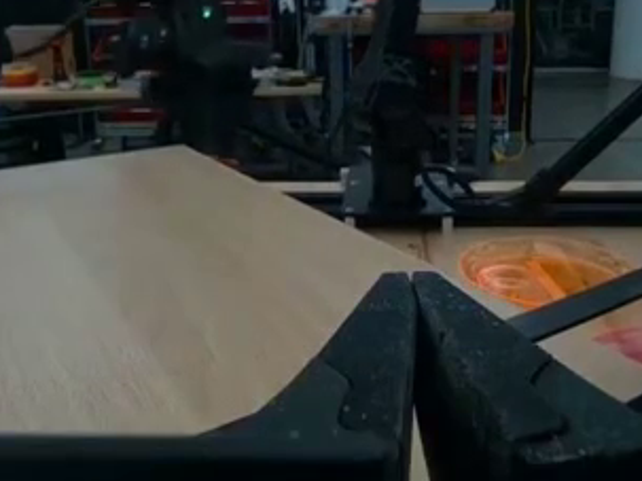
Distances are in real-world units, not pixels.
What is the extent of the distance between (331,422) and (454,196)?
742 mm

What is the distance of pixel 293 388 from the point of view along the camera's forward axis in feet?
0.23

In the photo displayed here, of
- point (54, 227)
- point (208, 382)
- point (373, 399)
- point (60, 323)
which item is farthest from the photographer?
point (54, 227)

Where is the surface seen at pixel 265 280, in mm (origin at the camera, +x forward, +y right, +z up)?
(269, -21, -15)

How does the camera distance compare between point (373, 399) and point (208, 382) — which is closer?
point (373, 399)

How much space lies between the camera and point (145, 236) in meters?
0.32

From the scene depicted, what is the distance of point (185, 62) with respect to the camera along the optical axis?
61.1 cm

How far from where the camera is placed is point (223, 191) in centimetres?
39.4

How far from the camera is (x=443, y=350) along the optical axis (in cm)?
8.4

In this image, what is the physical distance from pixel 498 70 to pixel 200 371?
10.019 ft

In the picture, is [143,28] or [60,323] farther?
[143,28]

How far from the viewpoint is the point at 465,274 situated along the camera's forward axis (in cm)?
63.4

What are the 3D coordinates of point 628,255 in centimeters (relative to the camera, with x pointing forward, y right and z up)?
(66.7, 30.6, -1.5)

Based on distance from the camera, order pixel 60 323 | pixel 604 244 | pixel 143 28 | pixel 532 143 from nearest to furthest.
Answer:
pixel 60 323, pixel 143 28, pixel 604 244, pixel 532 143

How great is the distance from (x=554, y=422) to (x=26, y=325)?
0.714 feet

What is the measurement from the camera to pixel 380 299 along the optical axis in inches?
3.73

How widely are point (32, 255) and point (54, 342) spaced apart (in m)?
0.09

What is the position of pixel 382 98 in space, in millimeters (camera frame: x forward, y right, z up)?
(721, 66, 152)

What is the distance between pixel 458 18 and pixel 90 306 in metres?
2.63

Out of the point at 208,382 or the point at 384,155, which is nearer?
the point at 208,382

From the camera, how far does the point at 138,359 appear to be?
21.5 centimetres

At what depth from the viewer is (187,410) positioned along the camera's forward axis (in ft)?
0.63

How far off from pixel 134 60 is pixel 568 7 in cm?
429.6
